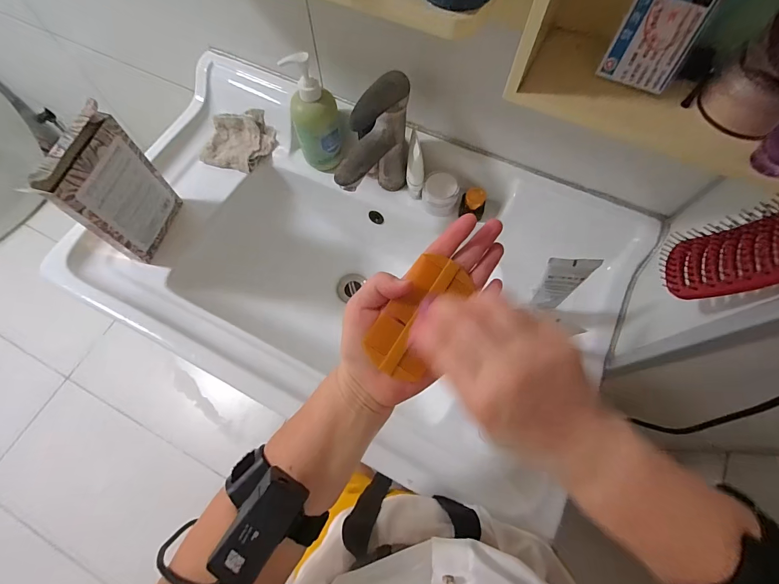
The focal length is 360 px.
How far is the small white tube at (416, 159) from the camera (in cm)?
56.1
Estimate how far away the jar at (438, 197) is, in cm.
58.2
